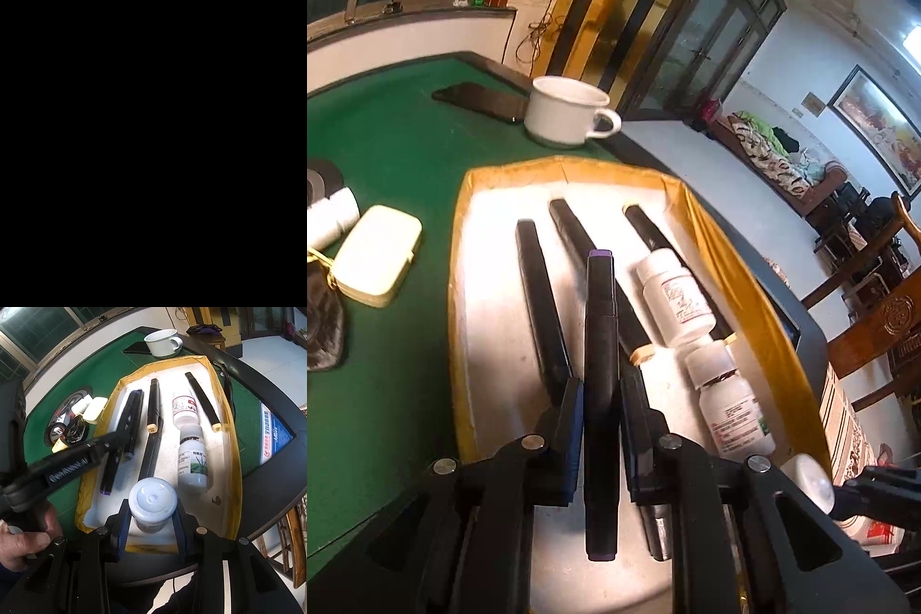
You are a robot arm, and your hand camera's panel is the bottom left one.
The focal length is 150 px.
Along the camera's viewing axis, the surface at column 147, row 460 is 18.7 cm out.
The distance from the camera to the surface at column 173, row 434 comes out to 19.9 cm.
The surface at column 170, row 563 has a depth from the camera of 13.8 cm.
From where the picture was taken, the small white-capped bottle @ column 153, row 499 is about 10.1 cm away.
Looking through the camera, the surface at column 215, row 510 is about 14.1 cm away.
Judging by eye, the surface at column 173, row 440 is 19.5 cm from the camera.
